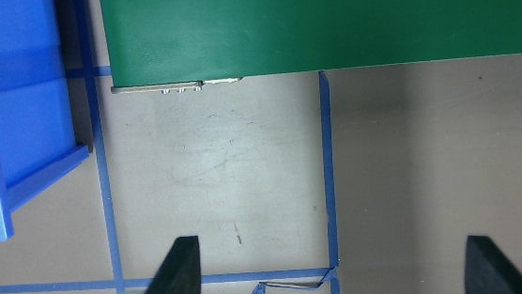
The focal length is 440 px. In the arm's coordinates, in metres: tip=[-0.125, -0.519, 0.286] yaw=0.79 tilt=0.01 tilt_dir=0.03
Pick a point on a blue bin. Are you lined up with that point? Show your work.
Blue bin: pixel (38, 149)
Spot straight below the gripper: (316, 111)
Offset right in the image ≈ -0.249 m
Offset up in the image ≈ -0.019 m
Image right, in the arm's axes = (cos(yaw), sin(yaw)) = (cos(0.79), sin(0.79)) = (0.704, 0.710)
Image up, in the arm's axes = (-sin(yaw), cos(yaw)) = (-0.710, 0.704)
Move = offset right · image right + offset up · image up = -0.249 · (0.704, 0.710) + (-0.019) · (-0.710, 0.704) = (-0.162, -0.190) m
New position = tip + move = (-0.125, -0.519) + (-0.162, -0.190) = (-0.287, -0.709) m
Length of the move = √((-0.162)² + (-0.190)²) = 0.250 m
Lined up (within 0.02 m)? 0.250 ≥ 0.02, so no
